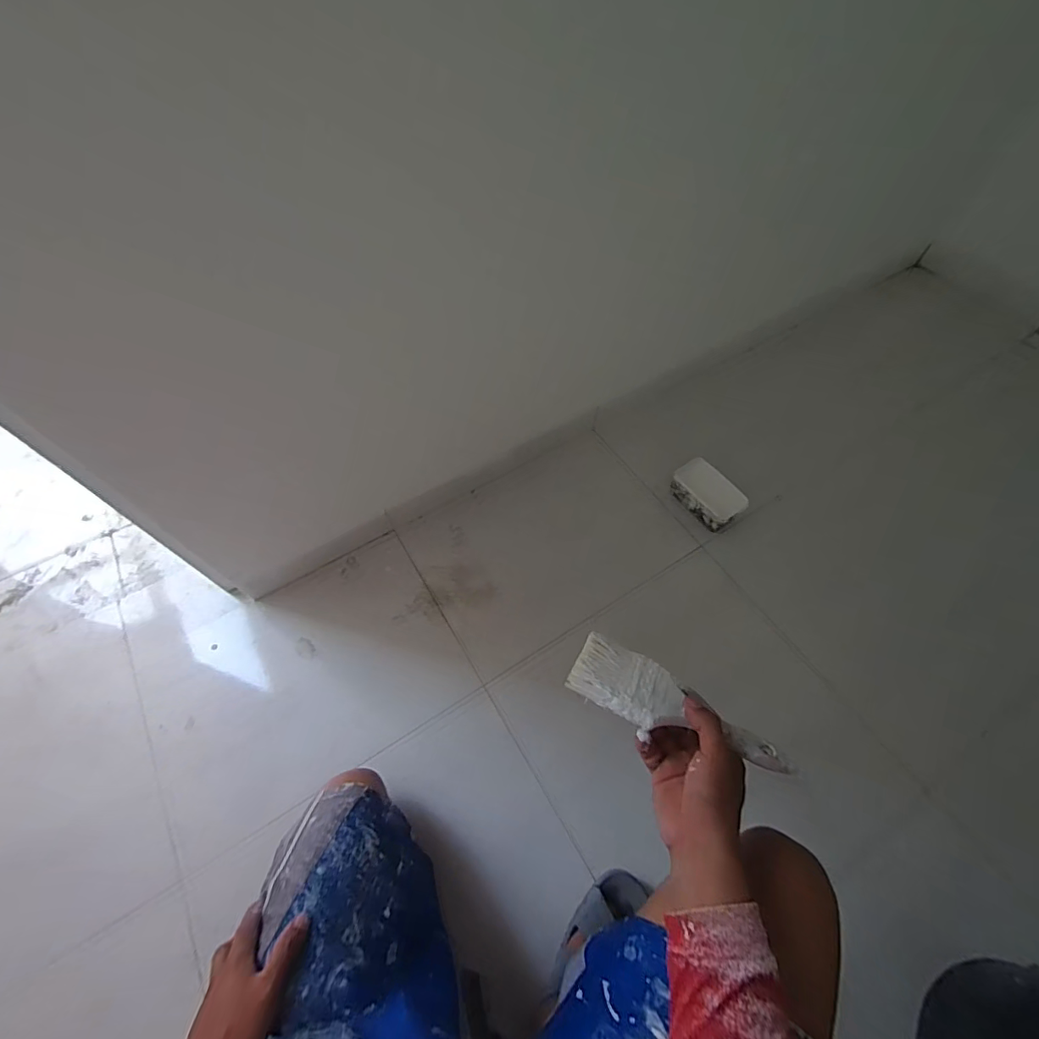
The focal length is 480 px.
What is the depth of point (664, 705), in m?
0.45
